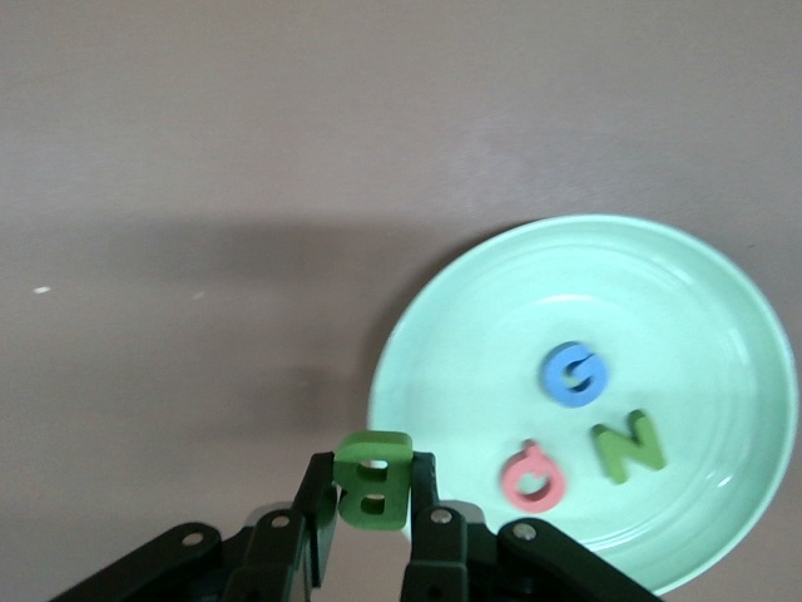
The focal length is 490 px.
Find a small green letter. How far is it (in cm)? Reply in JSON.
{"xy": [371, 458], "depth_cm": 14.8}
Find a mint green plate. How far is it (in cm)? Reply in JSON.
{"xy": [686, 335], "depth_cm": 23.5}
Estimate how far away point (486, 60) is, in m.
0.22
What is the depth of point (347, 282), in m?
0.24
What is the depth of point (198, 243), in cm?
24.0
